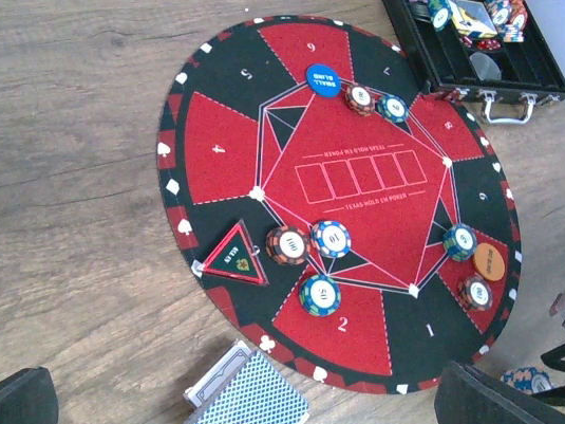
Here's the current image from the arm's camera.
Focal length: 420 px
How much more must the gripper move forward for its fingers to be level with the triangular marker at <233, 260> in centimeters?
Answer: 27.8
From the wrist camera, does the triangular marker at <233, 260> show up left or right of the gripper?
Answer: left
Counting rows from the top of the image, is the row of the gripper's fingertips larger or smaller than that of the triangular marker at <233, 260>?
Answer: larger
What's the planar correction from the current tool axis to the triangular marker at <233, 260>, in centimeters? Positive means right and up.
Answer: (-1.0, -11.2)
